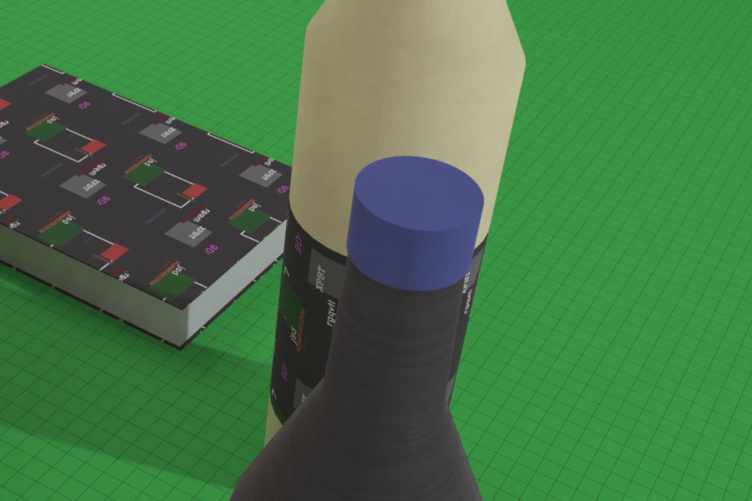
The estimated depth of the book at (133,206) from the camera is 71.8 centimetres.
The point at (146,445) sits 61.1 centimetres from the camera.
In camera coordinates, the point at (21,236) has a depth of 68.9 centimetres.
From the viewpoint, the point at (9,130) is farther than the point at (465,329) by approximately 21.0 centimetres.
